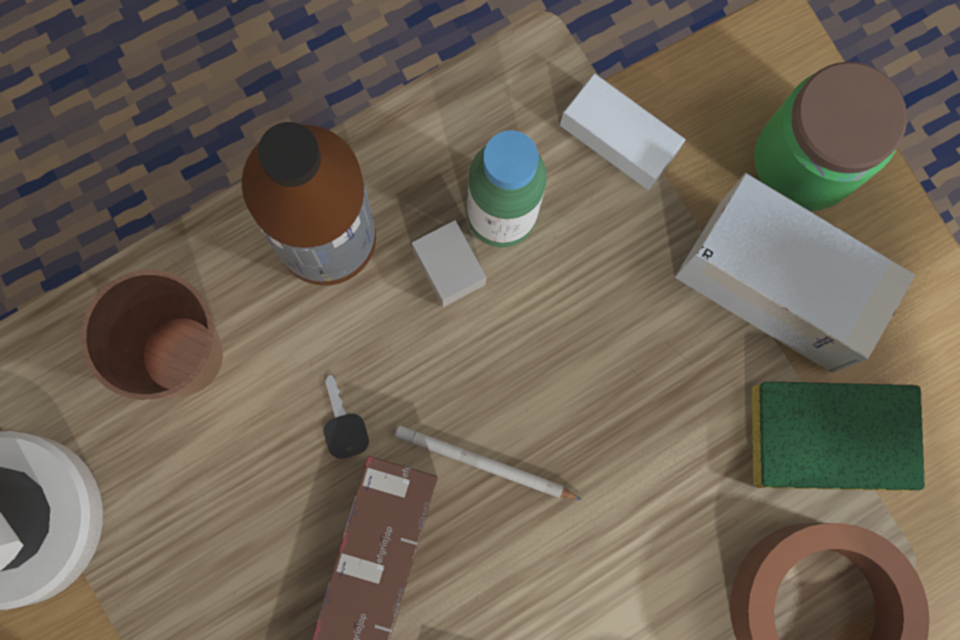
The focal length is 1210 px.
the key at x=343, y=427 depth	76 cm.
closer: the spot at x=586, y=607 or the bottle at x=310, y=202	The bottle at x=310, y=202.
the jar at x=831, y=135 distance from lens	70 cm.
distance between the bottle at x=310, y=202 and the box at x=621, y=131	23 cm.
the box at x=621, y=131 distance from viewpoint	77 cm.
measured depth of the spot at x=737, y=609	73 cm.
